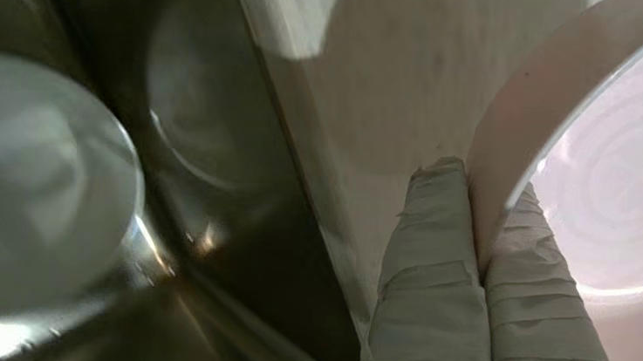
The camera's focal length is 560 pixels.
If I'm looking through this camera, how far away is the point at (187, 310) in meters? Return JSON. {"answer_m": 0.371}
Tell me how far into the scene the point at (46, 221) sits, measured from the camera. I need it in meters. Return JSON. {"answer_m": 0.341}
What's the depth of the point at (159, 217) in this frame in meters? Return JSON. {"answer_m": 0.368}
Let me know the depth of the point at (78, 304). I need it in meters. Return JSON. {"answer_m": 0.355}
From the camera, how far is the point at (115, 329) in meters? Return JSON. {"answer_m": 0.362}
Could you work out the distance between the point at (46, 221) and the point at (187, 310) in meters? Return JSON. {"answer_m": 0.095}
Determine the distance from the point at (78, 304) to the point at (159, 217). I need it in meters. Return JSON. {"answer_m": 0.068}
I want to know how far the point at (89, 135) is from the camera. I need it in meters. Return JSON. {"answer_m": 0.343}
